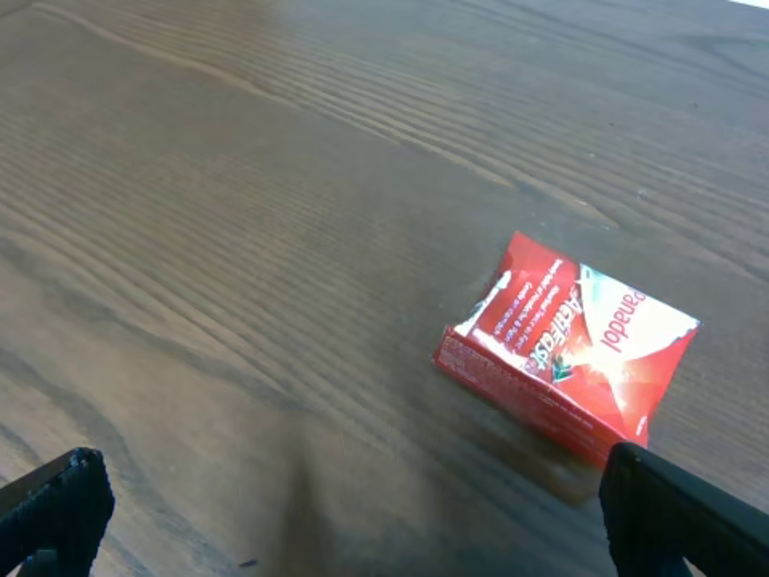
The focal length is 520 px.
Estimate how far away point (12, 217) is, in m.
0.293
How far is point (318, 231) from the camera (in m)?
0.286
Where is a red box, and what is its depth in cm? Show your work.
Pixel: (566, 350)
Endpoints: (474, 307), (660, 398)
Span in pixels = √((660 − 474)² + (398 − 307)²) = 207 px
Actual span ≈ 7.6 cm
Depth = focal length × actual span / span in pixels = 520 × 7.6 / 207 = 19.1 cm
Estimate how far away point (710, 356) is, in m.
0.240
